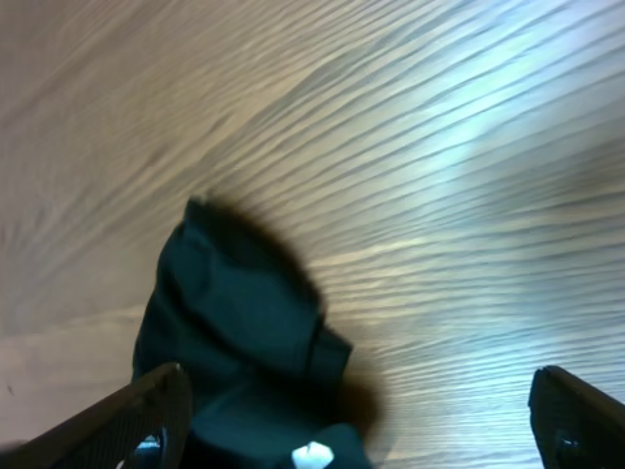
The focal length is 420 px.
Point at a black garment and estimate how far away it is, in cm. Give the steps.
Position in the image: (231, 325)
Endpoints: (140, 333), (336, 335)
Apparent size = sqrt((336 - 140)^2 + (335 - 333)^2) = 196 px
Physical size ≈ 15.9 cm
Depth = focal length * physical size / apparent size = 420 * 15.9 / 196 = 34.1 cm
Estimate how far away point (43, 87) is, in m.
0.366
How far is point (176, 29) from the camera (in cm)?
29.6
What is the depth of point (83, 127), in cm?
35.9
